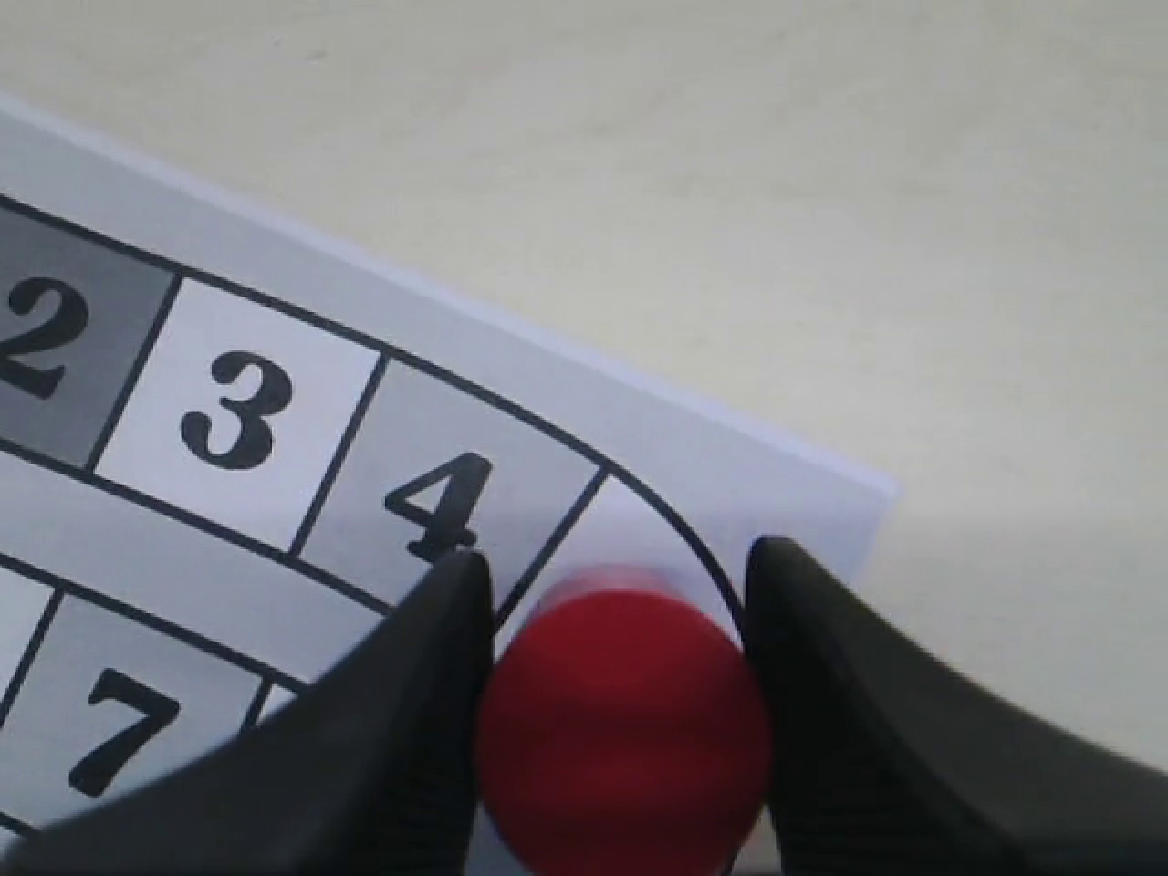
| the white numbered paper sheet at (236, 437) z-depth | 18.2cm |
